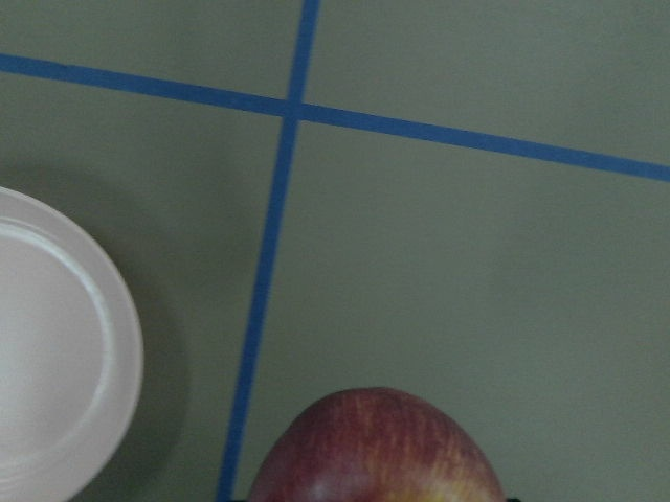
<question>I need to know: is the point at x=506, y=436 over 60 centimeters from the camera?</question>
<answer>no</answer>
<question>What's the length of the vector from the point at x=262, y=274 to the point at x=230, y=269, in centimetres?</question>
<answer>1.9 centimeters</answer>
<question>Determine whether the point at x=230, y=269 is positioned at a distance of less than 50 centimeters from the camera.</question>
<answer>yes</answer>
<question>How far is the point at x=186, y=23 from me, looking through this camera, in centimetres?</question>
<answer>27.5 centimeters</answer>
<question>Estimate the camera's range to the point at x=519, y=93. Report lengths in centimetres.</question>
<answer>30.4 centimeters</answer>
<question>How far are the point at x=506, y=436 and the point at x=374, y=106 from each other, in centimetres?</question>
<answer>23.1 centimeters</answer>
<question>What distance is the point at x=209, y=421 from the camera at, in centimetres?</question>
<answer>29.3 centimeters</answer>
